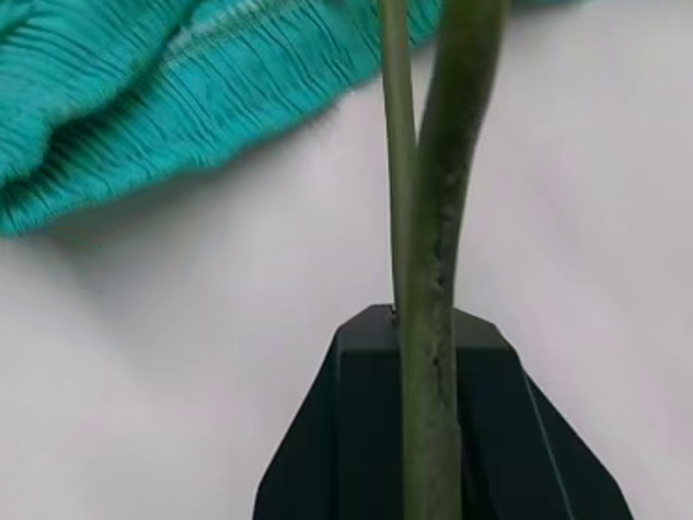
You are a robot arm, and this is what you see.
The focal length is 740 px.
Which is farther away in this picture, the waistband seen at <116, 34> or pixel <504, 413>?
The waistband seen at <116, 34>, by depth.
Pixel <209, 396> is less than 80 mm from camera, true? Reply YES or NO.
NO
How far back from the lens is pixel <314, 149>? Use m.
Approximately 0.163 m.
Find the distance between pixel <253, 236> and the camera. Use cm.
Looks like 16.1 cm.
